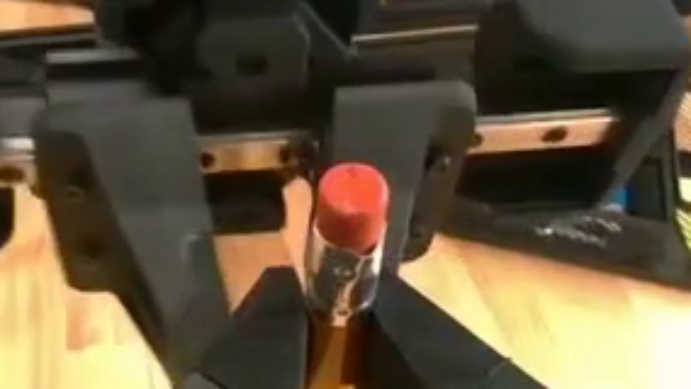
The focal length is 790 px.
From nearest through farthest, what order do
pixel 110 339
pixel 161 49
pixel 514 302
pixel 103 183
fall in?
pixel 103 183 → pixel 161 49 → pixel 110 339 → pixel 514 302

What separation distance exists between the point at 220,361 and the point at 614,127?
12.1 centimetres

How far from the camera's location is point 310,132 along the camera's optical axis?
16.5cm

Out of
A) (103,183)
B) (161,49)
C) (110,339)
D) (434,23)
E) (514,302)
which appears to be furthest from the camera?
(434,23)

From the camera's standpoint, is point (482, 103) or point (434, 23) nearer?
point (482, 103)

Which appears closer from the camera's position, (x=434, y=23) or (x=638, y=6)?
(x=638, y=6)

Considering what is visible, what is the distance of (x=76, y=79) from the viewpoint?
15.5 cm

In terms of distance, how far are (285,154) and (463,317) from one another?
0.224m

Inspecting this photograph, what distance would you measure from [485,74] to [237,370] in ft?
0.367

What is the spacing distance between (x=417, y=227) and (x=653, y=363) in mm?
253

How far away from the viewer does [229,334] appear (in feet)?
0.271

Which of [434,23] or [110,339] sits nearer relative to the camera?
[110,339]

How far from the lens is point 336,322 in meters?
0.091

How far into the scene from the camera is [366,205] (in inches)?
3.30

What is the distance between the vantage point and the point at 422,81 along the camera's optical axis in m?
0.153

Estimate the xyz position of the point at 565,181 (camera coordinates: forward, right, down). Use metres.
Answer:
(0.172, 0.046, -0.003)

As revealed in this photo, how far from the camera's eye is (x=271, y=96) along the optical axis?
0.520 ft

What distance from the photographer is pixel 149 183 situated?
0.446 ft

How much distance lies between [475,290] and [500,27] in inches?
9.12

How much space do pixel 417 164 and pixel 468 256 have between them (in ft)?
0.853

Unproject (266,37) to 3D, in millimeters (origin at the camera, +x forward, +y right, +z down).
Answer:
(149, -15, -30)

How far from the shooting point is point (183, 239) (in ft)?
0.440

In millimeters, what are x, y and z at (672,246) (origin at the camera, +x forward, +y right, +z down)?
(394, 154, 24)
